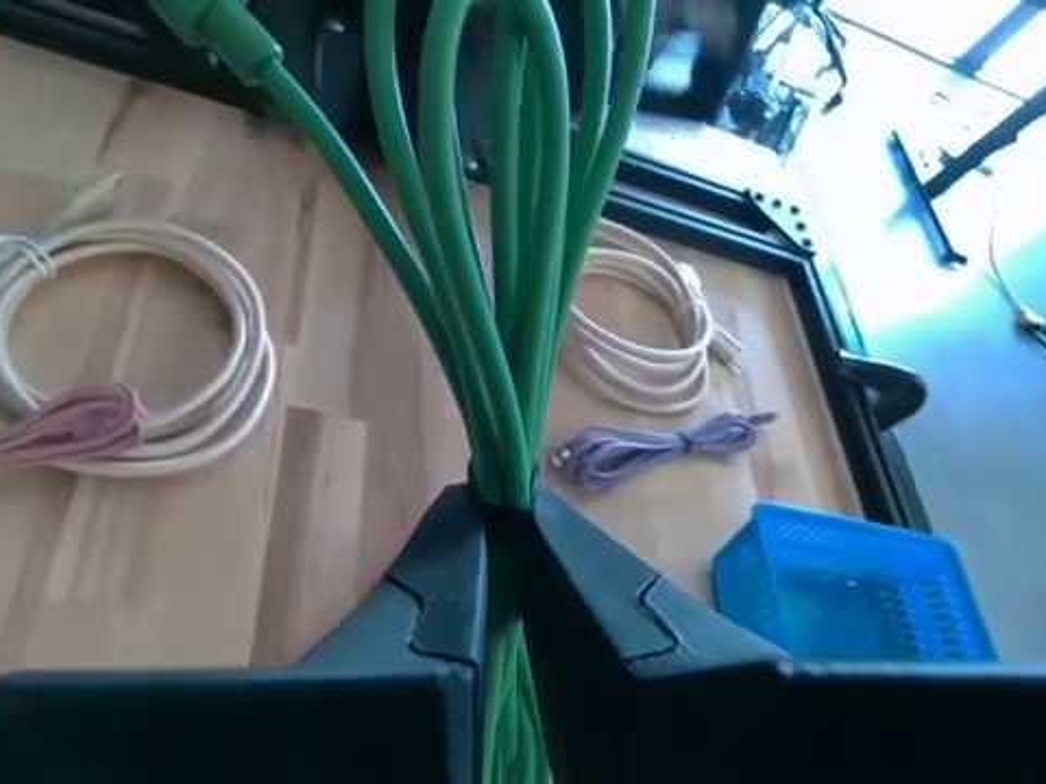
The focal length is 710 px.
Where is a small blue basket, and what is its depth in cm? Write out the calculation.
Location: (846, 586)
Edge pixels: (713, 566), (982, 618)
Span in pixels = √((982 − 713)² + (618 − 566)²) = 274 px
Physical span ≈ 15.4 cm
Distance from the camera = focal length × physical span ÷ span in pixels = 710 × 15.4 ÷ 274 = 39.9 cm
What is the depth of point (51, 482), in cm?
31.1
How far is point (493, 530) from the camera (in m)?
0.092
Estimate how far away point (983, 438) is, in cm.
214.5
